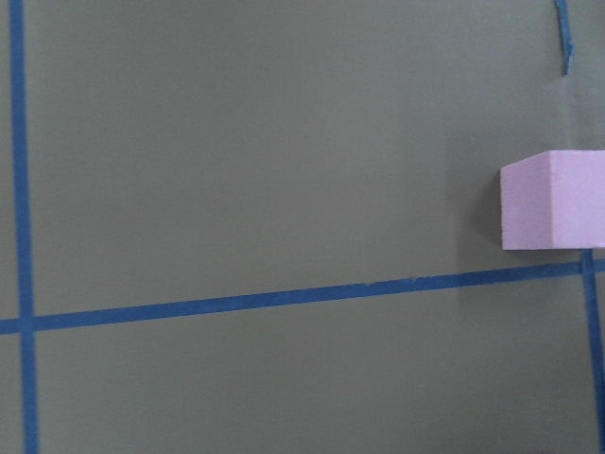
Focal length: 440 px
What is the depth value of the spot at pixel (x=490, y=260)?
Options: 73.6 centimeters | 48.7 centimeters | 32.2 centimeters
32.2 centimeters
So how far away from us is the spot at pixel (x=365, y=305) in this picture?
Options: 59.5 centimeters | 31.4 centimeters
31.4 centimeters
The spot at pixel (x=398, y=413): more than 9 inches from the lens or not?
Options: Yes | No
Yes
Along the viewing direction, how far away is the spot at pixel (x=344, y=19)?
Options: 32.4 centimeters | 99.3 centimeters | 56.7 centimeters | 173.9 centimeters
32.4 centimeters
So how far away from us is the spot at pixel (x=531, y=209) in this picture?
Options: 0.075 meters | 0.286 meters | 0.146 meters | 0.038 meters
0.286 meters
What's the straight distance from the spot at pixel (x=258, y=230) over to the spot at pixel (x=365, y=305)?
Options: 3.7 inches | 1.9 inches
3.7 inches
